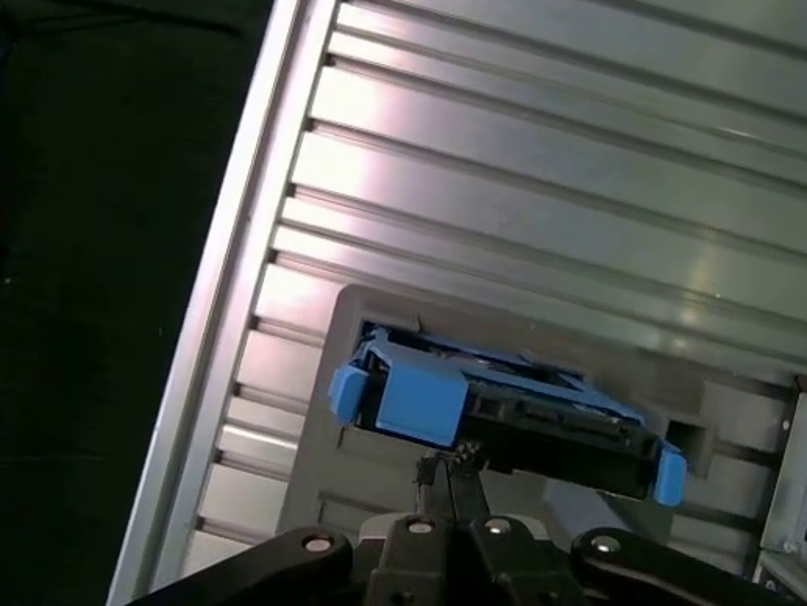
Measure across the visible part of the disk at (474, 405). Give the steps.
Physical span ≈ 11.4 cm
Endpoints: (336, 370), (684, 460)
Span in the image = sqrt((684 - 336)^2 + (460 - 370)^2) = 359 px
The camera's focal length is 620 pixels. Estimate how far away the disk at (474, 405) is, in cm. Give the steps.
Depth = focal length * physical span / span in the image = 620 * 11.4 / 359 = 19.7 cm
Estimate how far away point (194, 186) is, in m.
1.139
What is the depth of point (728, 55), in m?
0.365
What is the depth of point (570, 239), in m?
0.360
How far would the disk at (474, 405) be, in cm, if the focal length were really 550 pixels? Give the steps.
Depth = focal length * physical span / span in the image = 550 * 11.4 / 359 = 17.5 cm
